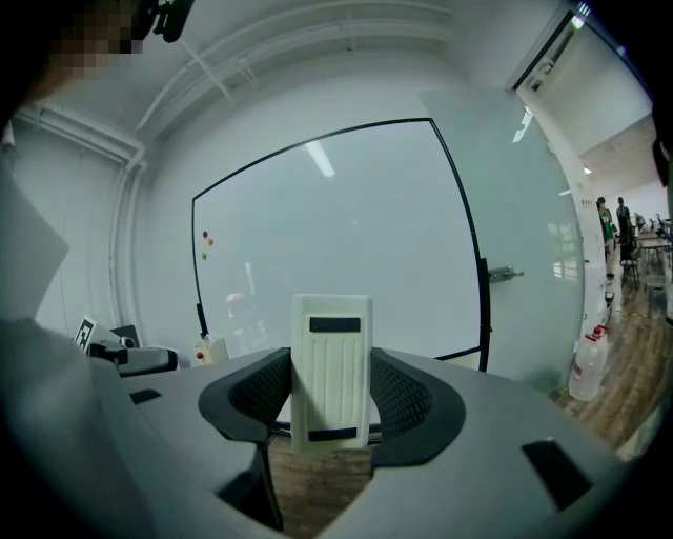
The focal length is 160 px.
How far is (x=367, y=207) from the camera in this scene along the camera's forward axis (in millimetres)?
487

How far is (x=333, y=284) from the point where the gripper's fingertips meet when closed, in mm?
410

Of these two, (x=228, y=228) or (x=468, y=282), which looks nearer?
(x=468, y=282)

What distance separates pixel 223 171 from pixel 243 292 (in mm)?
869

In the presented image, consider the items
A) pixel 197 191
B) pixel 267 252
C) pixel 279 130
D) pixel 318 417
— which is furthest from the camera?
pixel 197 191

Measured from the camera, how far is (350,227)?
0.499m

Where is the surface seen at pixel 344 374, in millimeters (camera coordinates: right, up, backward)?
(7, -70, -96)

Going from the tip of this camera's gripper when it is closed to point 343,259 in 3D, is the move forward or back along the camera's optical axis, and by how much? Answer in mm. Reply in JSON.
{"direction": "forward", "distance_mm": 401}

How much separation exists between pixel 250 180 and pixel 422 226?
685mm

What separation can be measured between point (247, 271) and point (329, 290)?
0.340 meters

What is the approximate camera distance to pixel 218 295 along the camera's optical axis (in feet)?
2.055

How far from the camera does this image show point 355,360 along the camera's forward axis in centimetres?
9.8

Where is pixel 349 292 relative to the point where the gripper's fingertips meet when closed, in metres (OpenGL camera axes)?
(0.055, -0.018, -0.400)

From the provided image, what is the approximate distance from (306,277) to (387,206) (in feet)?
1.163

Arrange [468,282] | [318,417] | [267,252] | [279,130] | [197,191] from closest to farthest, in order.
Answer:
[318,417] → [468,282] → [267,252] → [279,130] → [197,191]

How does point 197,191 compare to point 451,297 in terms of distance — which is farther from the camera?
point 197,191

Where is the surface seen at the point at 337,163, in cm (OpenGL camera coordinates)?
(0.8, 37.8, -50.1)

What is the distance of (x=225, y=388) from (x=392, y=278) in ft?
1.596

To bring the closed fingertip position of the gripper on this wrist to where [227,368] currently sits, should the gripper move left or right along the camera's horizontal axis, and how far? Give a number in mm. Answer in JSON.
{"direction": "left", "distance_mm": 49}

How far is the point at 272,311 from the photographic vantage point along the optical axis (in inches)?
22.32

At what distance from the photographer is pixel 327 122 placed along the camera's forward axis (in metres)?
0.678

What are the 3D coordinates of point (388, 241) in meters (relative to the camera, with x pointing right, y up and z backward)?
(0.169, 0.090, -0.478)

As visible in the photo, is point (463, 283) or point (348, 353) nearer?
point (348, 353)

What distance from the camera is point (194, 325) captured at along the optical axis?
0.690 metres

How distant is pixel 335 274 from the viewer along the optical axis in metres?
0.514

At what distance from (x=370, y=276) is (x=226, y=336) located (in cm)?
70.0

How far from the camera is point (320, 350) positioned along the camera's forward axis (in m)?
0.098
